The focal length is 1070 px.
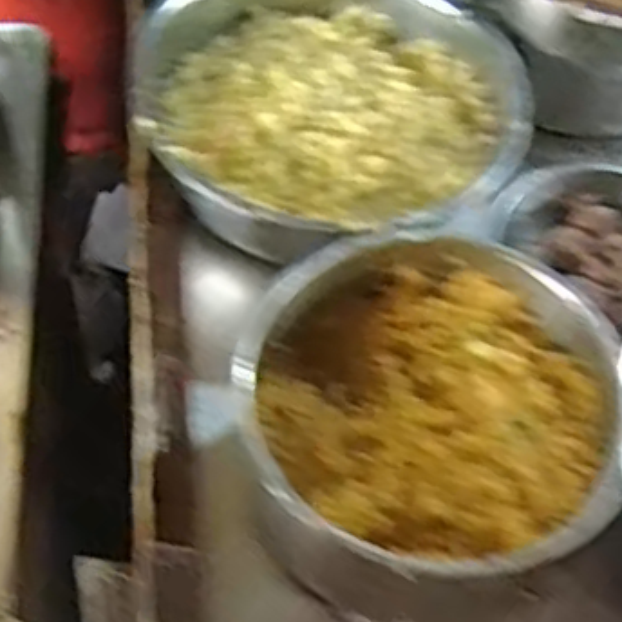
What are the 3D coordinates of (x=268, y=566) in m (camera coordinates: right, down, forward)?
(-0.026, 0.158, 0.647)

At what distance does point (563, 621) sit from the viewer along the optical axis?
0.618m

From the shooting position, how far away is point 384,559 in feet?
1.729

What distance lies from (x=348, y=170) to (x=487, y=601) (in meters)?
0.298

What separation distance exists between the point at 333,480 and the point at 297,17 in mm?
383

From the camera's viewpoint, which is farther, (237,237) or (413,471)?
(237,237)

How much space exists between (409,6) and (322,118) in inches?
5.82

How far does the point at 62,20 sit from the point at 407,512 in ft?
3.927

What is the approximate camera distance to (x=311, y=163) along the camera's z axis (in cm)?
73.2

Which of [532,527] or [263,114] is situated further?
[263,114]

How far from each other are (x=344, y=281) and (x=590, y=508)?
0.637ft

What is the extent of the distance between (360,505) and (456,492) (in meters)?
0.060

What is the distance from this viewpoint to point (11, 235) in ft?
2.907

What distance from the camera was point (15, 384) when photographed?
2.561ft

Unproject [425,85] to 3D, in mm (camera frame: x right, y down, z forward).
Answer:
(84, -164, 799)

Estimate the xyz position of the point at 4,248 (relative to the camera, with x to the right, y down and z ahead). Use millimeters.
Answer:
(-253, -51, 884)

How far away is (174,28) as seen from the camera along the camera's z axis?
2.553 ft

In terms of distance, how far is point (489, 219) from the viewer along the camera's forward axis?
2.424ft

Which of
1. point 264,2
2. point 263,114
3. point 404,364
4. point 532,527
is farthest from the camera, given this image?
point 264,2

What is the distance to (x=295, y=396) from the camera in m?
0.661

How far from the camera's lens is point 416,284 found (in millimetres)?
655

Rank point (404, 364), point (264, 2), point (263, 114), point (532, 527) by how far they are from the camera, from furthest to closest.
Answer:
point (264, 2)
point (263, 114)
point (404, 364)
point (532, 527)

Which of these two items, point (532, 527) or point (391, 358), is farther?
point (391, 358)
